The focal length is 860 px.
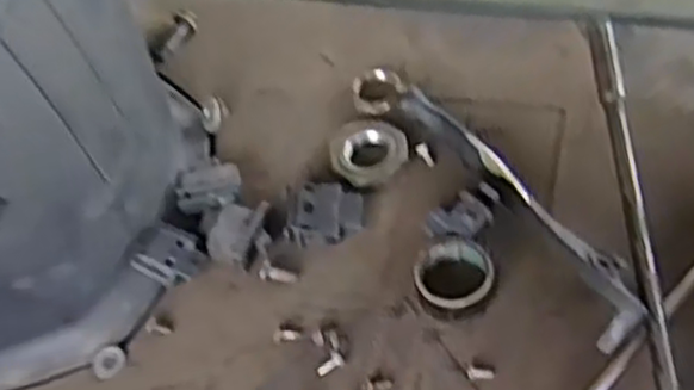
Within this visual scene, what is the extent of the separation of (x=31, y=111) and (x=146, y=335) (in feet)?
0.457

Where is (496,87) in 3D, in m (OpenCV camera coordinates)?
(0.090, -0.065, 0.522)

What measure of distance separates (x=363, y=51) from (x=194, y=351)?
0.737ft

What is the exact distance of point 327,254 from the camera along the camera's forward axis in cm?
46.7

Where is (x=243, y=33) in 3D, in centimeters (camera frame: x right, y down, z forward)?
(-7.0, -10.9, 58.6)

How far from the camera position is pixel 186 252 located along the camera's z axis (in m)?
0.462

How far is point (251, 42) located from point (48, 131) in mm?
217

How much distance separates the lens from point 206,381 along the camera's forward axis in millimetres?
436

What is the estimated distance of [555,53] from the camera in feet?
1.746

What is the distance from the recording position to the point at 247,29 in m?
0.589

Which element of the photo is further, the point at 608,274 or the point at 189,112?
the point at 189,112

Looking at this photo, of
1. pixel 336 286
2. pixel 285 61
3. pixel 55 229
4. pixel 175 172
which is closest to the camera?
pixel 55 229

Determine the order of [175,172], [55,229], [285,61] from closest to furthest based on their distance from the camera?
1. [55,229]
2. [175,172]
3. [285,61]

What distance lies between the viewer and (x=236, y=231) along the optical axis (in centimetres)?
46.0

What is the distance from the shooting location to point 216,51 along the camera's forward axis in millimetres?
579

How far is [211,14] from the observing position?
59.8 centimetres

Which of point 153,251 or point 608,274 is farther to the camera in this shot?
point 153,251

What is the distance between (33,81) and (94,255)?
10.4 centimetres

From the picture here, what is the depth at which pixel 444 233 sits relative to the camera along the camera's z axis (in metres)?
0.444

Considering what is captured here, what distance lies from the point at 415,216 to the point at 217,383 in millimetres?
139

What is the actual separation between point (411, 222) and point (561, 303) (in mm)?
91

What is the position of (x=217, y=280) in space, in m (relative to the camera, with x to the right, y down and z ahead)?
(-0.070, 0.046, 0.462)

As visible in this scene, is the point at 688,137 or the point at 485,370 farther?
the point at 688,137
